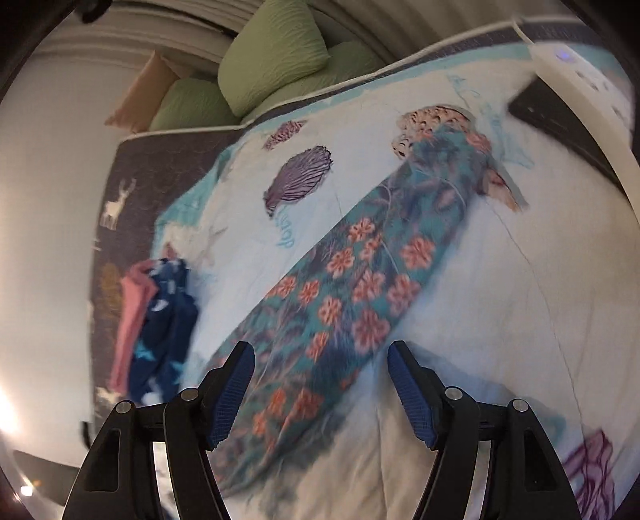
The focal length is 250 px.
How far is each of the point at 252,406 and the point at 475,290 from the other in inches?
6.03

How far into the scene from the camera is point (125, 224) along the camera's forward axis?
72.9 cm

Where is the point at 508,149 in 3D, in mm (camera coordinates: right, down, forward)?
(112, -79, 101)

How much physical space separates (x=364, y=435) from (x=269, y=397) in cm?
7.2

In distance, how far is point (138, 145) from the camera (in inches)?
27.20

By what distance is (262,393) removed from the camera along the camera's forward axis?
0.151 meters

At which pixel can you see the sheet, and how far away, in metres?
[499, 303], 0.085 metres

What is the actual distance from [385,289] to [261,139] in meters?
0.426

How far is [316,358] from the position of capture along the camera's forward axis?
13.7cm

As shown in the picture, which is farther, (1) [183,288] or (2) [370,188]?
(1) [183,288]

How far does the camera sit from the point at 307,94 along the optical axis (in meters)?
0.422

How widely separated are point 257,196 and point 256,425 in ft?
0.900

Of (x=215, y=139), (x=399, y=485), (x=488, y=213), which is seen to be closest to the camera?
(x=399, y=485)

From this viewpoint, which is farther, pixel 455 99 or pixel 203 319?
pixel 203 319

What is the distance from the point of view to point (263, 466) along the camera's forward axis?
0.415ft

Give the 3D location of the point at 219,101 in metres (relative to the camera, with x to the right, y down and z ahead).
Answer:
(-0.411, -0.721, 0.730)

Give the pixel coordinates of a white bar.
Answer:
(588, 104)

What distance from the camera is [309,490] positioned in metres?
0.102

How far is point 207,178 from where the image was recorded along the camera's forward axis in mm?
605
